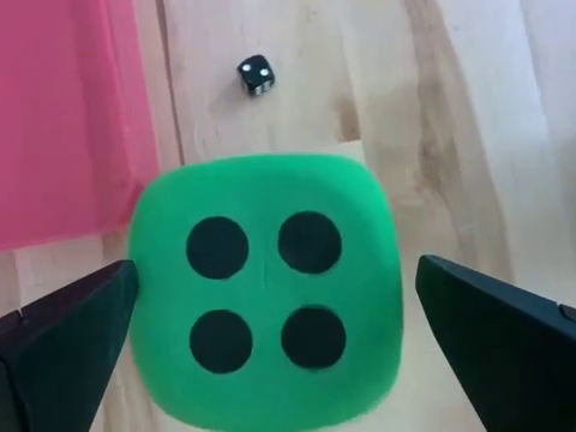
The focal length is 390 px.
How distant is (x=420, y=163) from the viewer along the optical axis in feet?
0.635

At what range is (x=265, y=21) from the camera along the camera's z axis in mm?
192

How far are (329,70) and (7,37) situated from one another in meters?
0.163

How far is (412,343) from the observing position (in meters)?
0.189

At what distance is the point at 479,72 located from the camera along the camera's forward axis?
0.198 m

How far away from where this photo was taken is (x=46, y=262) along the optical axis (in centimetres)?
17.8

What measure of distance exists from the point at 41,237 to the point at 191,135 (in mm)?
89

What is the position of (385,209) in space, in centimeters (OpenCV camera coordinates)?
(2.7, -0.2, 11.3)

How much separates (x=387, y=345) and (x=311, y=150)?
107mm

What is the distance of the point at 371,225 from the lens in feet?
0.354

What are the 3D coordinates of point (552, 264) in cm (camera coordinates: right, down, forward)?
(12.3, 2.3, 19.5)

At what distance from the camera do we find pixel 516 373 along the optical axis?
0.256 ft

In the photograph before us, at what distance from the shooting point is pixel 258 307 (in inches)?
4.09

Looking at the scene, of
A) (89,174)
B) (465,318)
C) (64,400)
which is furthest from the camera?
(89,174)

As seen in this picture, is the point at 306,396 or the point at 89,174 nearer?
the point at 306,396

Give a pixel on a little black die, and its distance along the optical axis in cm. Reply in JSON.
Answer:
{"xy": [255, 73], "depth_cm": 17.7}

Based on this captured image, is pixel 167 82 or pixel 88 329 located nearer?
pixel 88 329

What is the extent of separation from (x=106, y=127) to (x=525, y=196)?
0.669ft
